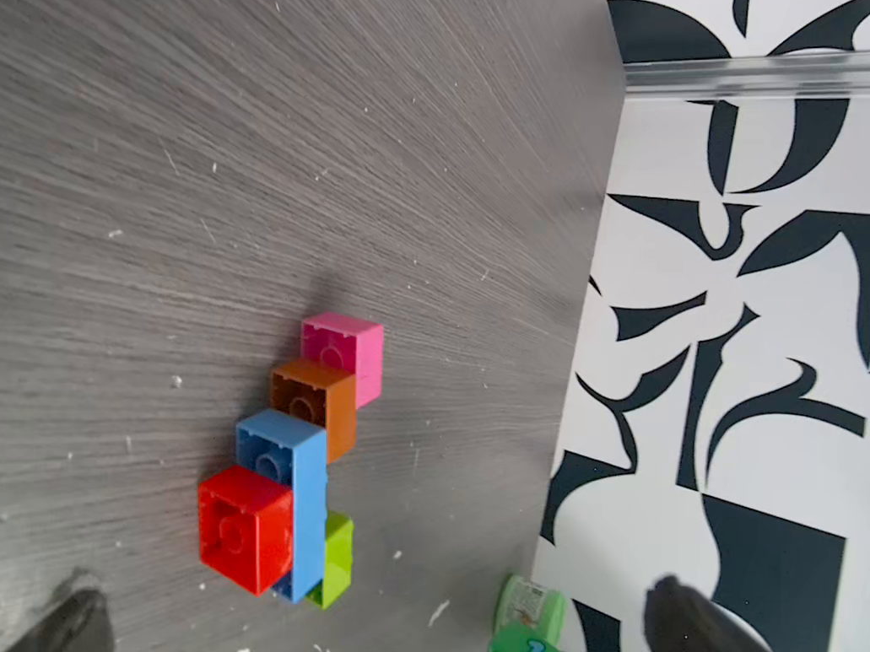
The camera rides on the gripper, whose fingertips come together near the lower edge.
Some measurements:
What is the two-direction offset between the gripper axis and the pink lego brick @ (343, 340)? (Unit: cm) left 1.2; down 3.4
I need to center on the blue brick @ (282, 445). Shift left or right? left
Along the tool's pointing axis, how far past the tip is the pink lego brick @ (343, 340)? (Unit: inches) 5.7
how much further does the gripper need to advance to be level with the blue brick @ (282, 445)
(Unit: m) 0.104
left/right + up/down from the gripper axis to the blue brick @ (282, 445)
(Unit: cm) left 3.4; down 5.2
